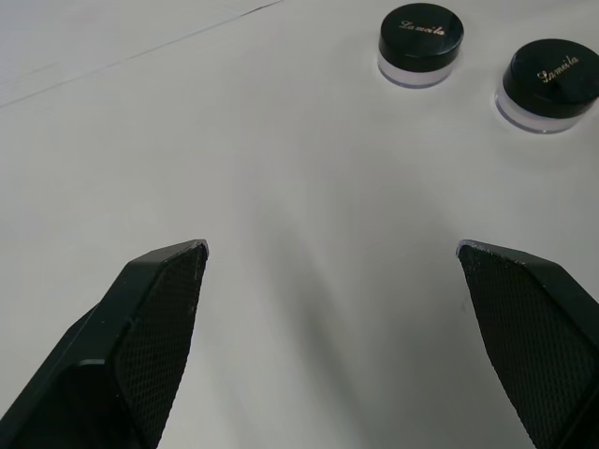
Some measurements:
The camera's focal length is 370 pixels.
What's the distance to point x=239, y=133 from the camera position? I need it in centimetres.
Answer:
25
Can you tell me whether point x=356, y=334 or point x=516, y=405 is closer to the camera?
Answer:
point x=516, y=405
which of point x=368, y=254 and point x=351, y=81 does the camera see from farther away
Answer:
point x=351, y=81
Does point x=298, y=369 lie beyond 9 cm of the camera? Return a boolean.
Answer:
True
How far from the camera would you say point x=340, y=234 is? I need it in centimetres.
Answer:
21
